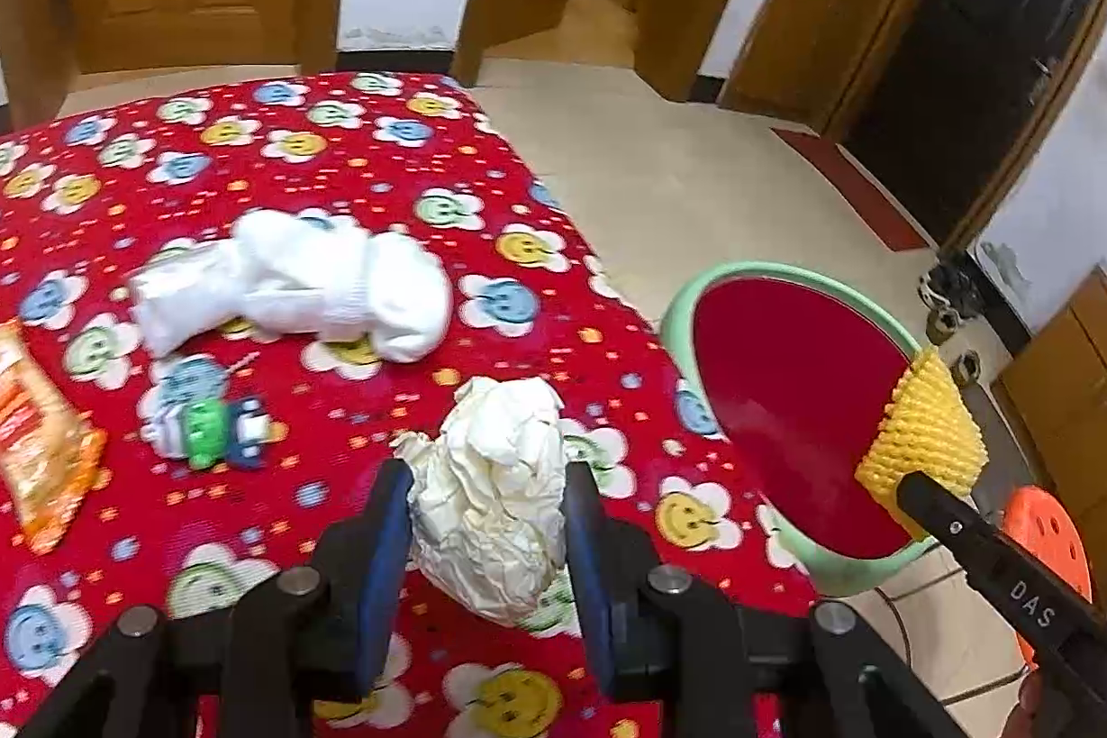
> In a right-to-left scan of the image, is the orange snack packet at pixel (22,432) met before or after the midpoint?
After
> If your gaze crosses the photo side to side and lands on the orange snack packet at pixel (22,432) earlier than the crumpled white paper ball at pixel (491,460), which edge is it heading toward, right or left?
Right
